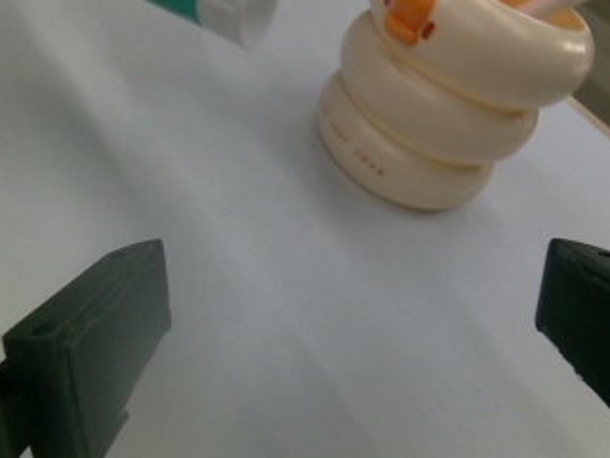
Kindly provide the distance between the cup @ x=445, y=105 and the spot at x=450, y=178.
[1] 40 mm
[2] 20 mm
1
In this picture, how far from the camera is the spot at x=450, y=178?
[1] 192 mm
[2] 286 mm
1
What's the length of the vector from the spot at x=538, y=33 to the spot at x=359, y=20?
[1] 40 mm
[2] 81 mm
2
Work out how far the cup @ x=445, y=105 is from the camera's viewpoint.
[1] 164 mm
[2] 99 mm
1
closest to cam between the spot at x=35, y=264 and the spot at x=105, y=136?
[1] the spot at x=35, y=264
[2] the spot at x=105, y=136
1
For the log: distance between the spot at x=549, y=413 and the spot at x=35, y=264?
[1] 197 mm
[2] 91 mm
1
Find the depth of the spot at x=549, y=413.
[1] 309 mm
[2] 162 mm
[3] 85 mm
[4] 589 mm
2
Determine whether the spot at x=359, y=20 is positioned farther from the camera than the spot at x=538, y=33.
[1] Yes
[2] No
1
